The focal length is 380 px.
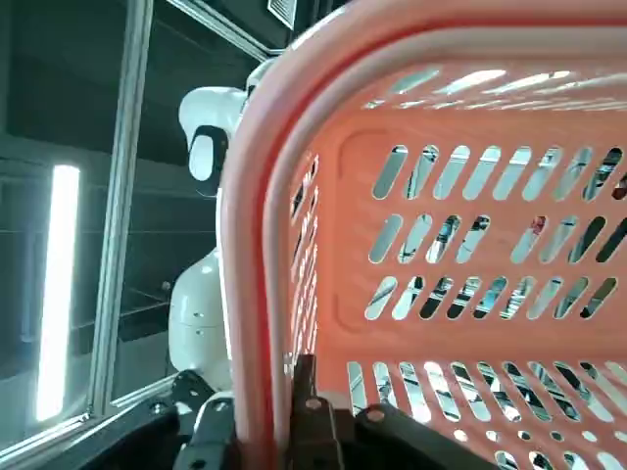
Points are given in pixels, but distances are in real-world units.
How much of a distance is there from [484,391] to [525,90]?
17.2cm

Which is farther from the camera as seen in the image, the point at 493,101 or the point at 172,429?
the point at 493,101

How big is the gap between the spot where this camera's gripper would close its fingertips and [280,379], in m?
0.068

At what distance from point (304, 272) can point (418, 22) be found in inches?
4.87

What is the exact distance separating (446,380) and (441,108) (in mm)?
164

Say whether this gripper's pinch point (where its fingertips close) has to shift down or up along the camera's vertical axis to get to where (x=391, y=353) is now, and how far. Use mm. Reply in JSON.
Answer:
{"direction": "down", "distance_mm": 24}

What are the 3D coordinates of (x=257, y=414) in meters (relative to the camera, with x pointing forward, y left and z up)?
(0.093, 0.014, -0.044)

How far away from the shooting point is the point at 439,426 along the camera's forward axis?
20.3 cm

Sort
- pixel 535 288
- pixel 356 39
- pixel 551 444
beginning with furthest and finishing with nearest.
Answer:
pixel 535 288, pixel 551 444, pixel 356 39

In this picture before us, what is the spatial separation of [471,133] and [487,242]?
0.220 feet

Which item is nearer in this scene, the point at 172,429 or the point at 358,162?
the point at 172,429

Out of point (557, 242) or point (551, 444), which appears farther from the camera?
point (557, 242)

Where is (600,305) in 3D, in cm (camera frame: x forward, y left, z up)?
(24.4, -18.5, -4.4)

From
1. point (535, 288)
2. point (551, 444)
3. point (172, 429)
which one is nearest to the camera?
point (172, 429)

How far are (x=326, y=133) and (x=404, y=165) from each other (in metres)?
0.049

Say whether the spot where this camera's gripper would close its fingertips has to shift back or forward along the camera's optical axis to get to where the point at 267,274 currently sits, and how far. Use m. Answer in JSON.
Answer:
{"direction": "back", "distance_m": 0.073}

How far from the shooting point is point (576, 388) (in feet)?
0.761

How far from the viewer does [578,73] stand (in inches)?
3.97

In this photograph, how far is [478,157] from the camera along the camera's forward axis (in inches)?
8.69

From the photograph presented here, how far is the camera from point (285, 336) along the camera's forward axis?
89 millimetres

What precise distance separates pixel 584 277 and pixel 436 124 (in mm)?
139

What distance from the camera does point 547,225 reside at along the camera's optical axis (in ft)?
0.755

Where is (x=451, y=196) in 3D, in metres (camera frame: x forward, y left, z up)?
(0.226, -0.082, 0.024)

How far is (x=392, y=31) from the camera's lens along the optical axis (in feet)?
0.228

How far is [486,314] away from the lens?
0.246 metres

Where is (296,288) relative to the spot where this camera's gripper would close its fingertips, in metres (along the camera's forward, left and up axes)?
(0.000, -0.001, 0.033)

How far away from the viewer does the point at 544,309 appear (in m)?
0.245
